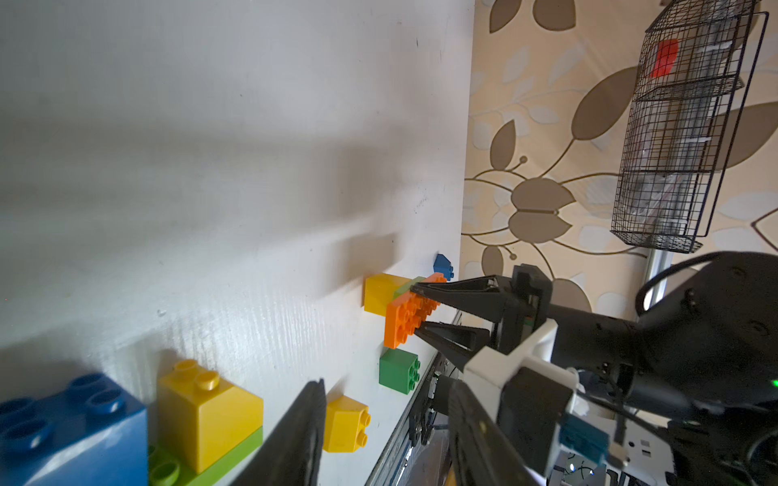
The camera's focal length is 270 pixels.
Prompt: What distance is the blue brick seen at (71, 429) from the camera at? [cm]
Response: The blue brick seen at (71, 429) sits 7.9 cm from the camera.

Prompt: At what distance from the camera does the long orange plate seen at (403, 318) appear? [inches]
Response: The depth of the long orange plate seen at (403, 318) is 9.3 in.

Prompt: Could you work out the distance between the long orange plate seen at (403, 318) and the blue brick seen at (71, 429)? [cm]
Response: Measured in 3D, the distance from the long orange plate seen at (403, 318) to the blue brick seen at (71, 429) is 19.1 cm.

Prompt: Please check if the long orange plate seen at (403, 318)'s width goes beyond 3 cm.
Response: Yes

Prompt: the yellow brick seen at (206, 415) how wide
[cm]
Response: The width across the yellow brick seen at (206, 415) works out to 4.3 cm.

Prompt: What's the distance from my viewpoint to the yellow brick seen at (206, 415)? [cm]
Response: The depth of the yellow brick seen at (206, 415) is 10.8 cm.

